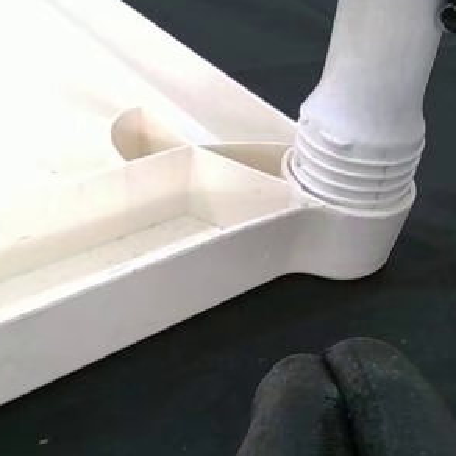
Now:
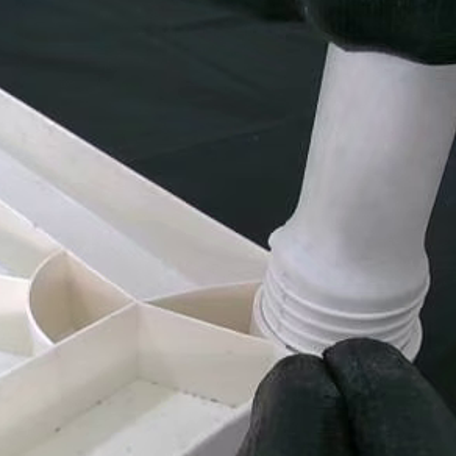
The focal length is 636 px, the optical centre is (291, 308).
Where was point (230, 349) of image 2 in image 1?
[264, 190]
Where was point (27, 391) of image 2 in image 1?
[98, 196]
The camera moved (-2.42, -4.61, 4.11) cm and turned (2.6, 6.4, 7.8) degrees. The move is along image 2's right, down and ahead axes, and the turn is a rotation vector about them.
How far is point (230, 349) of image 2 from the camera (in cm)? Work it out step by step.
In image 1: (264, 190)
Lens distortion: small
With the camera's turn undone = (264, 190) rotated by (-2.6, -6.4, -7.8) degrees = (179, 228)
Shift in y = 228 - 349 = -121 px
Pixels from centre = 228 - 308 = -80 px
Depth = (focal length * move down - pixels from centre * move ahead) / shift = (636 * (-4.61) - (-80) * 4.11) / (-121) = (-2931.96 - (-328.8)) / (-121) = -2603.16 / (-121) = 21.5 cm
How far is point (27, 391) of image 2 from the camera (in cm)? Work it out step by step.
In image 1: (98, 196)
Lens distortion: small
With the camera's turn undone = (98, 196) rotated by (-2.6, -6.4, -7.8) degrees = (7, 254)
Shift in y = 254 - 391 = -137 px
Pixels from centre = 254 - 308 = -54 px
Depth = (focal length * move down - pixels from centre * move ahead) / shift = (636 * (-4.61) - (-54) * 4.11) / (-137) = (-2931.96 - (-221.94)) / (-137) = -2710.02 / (-137) = 19.8 cm
